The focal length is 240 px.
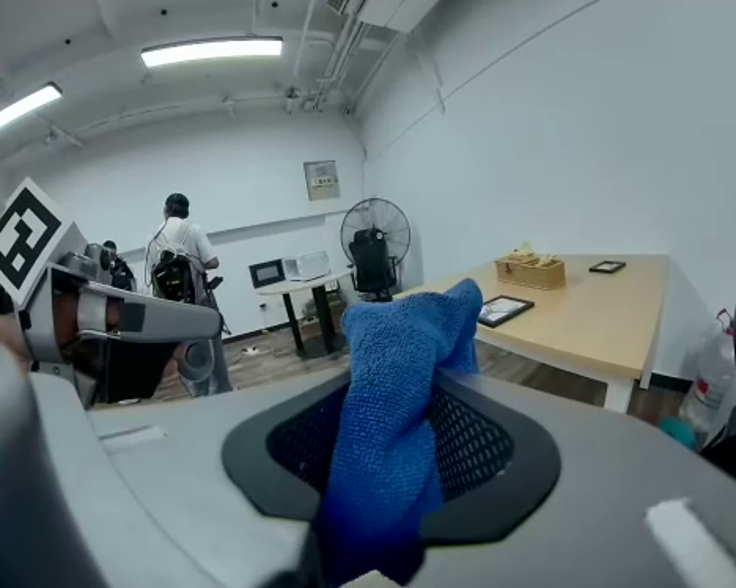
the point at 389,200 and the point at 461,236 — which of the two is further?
the point at 389,200

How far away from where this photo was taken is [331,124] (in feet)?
9.890

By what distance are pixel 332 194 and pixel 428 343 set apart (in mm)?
3521

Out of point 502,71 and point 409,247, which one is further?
point 409,247

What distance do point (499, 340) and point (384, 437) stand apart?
622 mm

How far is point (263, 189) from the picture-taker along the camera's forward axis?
2.913 m

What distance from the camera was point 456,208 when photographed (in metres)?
1.895

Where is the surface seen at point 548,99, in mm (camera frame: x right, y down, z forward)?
(1019, -1087, 845)

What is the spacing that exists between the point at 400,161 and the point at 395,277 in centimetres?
148.0

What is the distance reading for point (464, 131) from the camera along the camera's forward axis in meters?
1.501

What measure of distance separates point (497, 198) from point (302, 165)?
268.6cm

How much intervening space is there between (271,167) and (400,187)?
1.800 meters

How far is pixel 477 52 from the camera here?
106.8 cm

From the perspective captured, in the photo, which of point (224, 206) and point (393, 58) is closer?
point (393, 58)

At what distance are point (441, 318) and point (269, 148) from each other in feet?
11.903

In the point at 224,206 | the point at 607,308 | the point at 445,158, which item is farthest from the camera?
the point at 224,206

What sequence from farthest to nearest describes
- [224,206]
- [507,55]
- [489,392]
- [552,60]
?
1. [224,206]
2. [507,55]
3. [552,60]
4. [489,392]

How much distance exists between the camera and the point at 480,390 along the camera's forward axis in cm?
7.9

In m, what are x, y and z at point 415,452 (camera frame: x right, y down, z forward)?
(0.019, 0.069, 0.095)

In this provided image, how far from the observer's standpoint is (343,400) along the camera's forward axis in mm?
99

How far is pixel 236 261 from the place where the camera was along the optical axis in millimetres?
2994

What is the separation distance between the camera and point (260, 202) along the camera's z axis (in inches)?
115.58

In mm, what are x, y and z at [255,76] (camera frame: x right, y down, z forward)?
(-1447, -2495, 2021)
